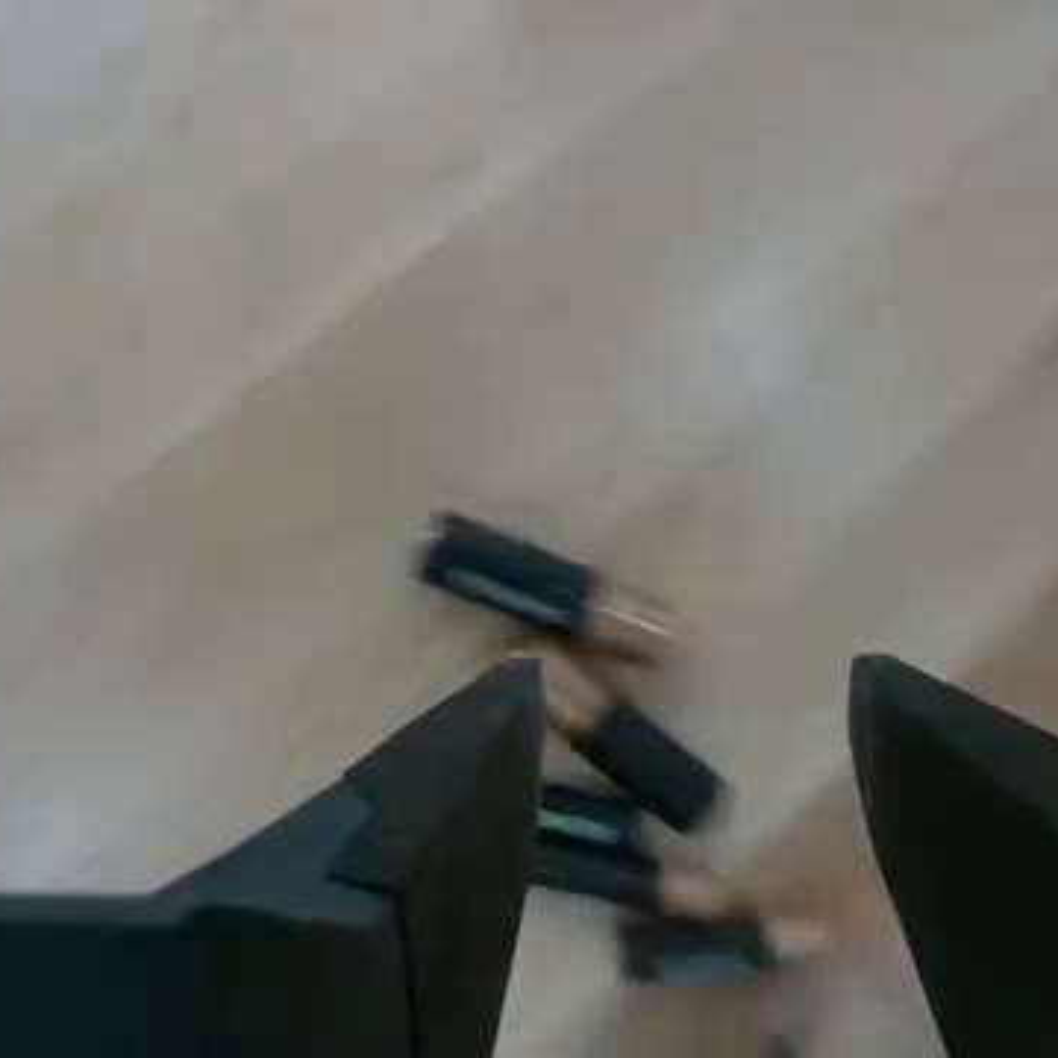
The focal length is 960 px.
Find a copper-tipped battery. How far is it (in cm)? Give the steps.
Location: (489, 568)
Edges: (426, 542), (672, 640)
Size in the image = sqrt((672 - 426)^2 + (640 - 542)^2) = 265 px
Physical size: about 5.3 cm
Depth = focal length * physical size / size in the image = 960 * 5.3 / 265 = 19.2 cm
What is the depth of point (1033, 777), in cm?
7.4
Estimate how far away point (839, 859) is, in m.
0.21
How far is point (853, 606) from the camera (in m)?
0.20
